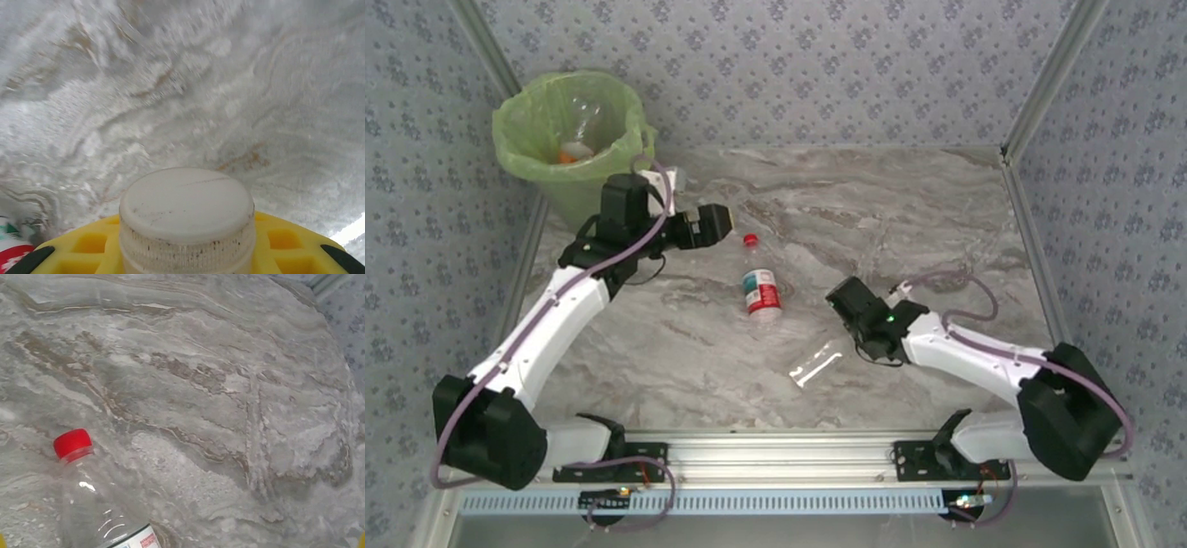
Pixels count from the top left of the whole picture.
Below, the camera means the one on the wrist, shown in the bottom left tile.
What depth would a depth sensor at the camera report for the bottle at (95, 513) in centimeters? Digits only. 29.5
Depth estimate for pixel (153, 307), please. (Unit: centimeters) Digits only. 48.6
Distance of pixel (213, 327) from the lens in centimeters? Digits only. 54.0
